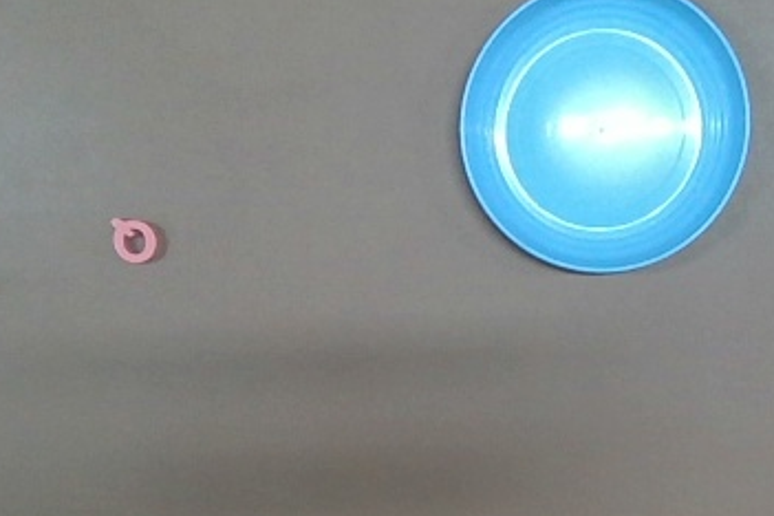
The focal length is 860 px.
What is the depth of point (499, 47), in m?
0.58
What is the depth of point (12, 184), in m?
0.64
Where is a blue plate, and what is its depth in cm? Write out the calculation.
Position in the image: (603, 126)
Edges: (461, 125), (748, 125)
Size in pixels = 748 - 461 = 287 px
Actual size ≈ 19.6 cm
Depth = focal length × actual size / size in pixels = 860 × 19.6 / 287 = 58.7 cm
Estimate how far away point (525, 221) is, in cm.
60.8
